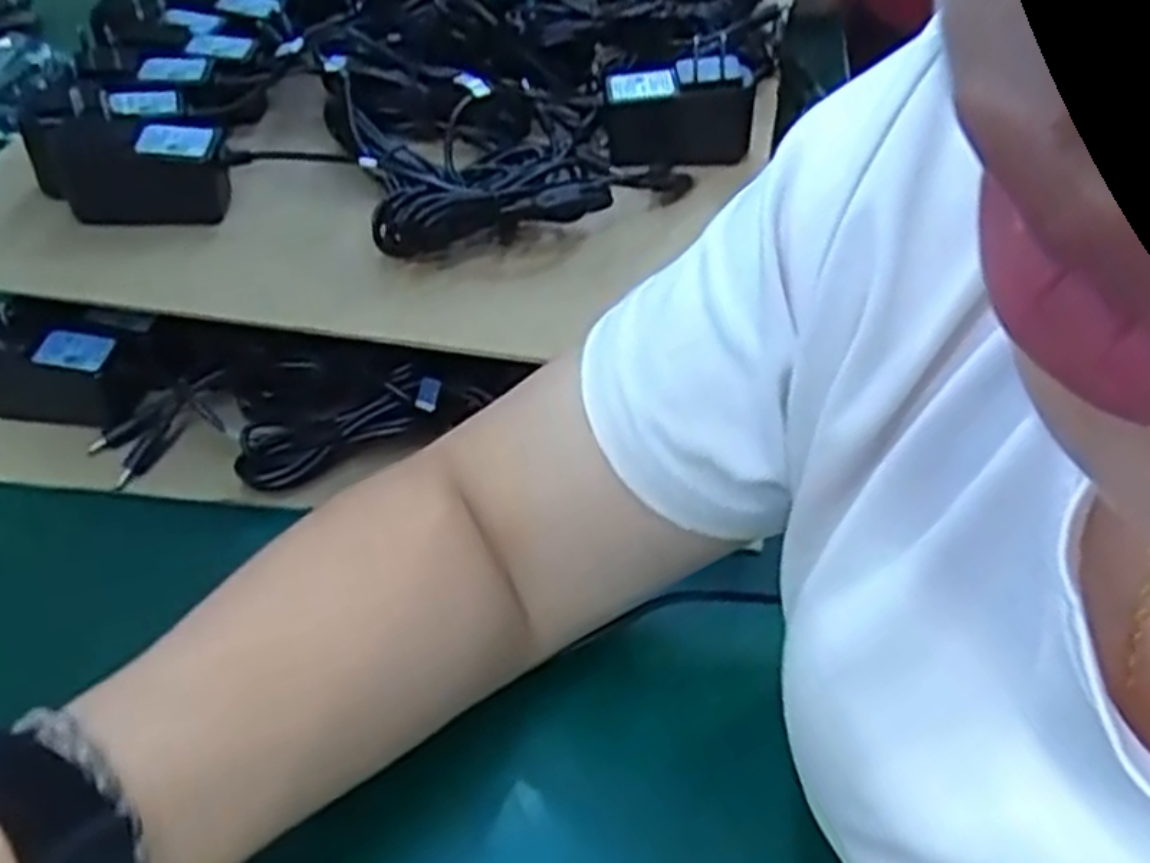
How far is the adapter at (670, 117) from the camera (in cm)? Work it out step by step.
Edges: (604, 110), (753, 110)
Physical span ≈ 7.4 cm
Span in the image = 753 − 604 = 149 px
Focal length ≈ 1020 px
Depth = focal length × physical span / span in the image = 1020 × 7.4 / 149 = 50.7 cm
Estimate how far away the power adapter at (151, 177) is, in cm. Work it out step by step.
Edges: (56, 169), (229, 173)
Physical span ≈ 8.0 cm
Span in the image = √((229 − 56)² + (173 − 169)²) = 173 px
Depth = focal length × physical span / span in the image = 1020 × 8.0 / 173 = 47.2 cm
